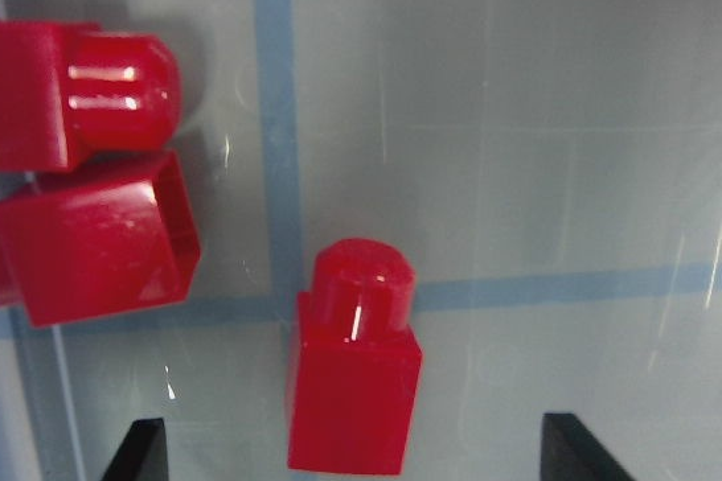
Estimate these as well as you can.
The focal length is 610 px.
Along its longest axis, the red block seen at <353, 378> measures 6.1 centimetres.
From the image, the width of the red block seen at <353, 378> is estimated at 3.0 centimetres.
